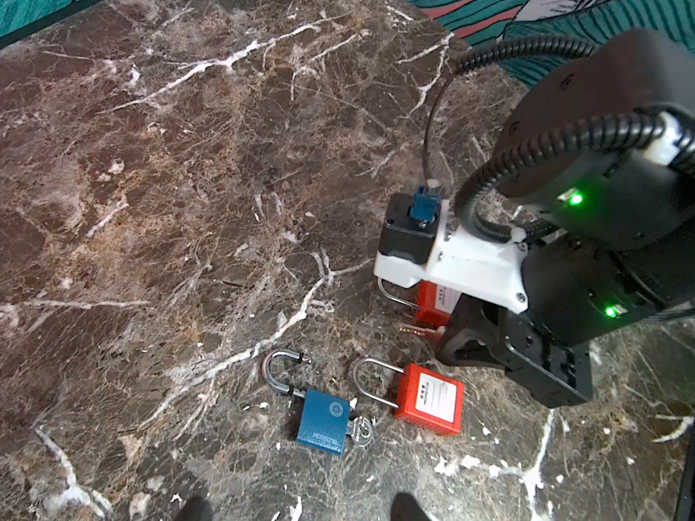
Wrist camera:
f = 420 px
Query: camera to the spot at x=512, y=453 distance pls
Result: 35.3 centimeters
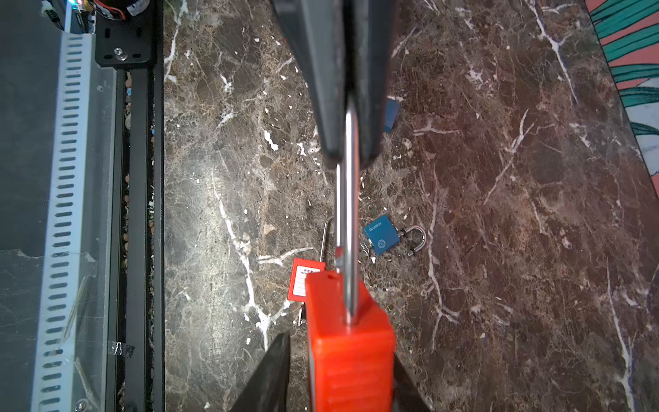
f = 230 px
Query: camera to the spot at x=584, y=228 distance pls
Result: 33.2 centimeters
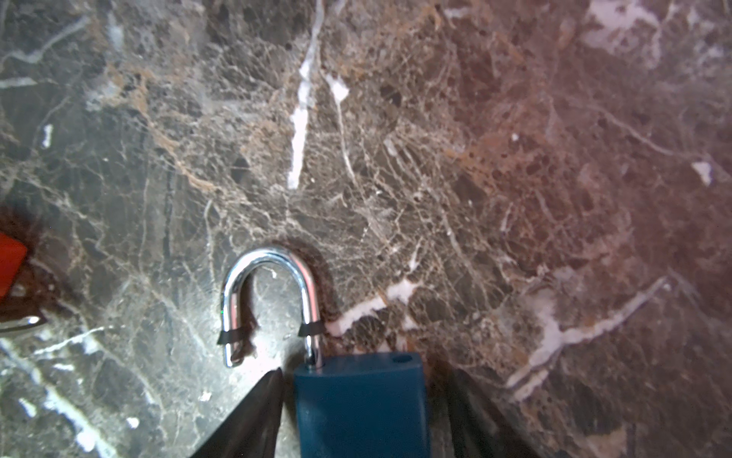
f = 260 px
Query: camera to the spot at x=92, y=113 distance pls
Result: 10.9 centimeters
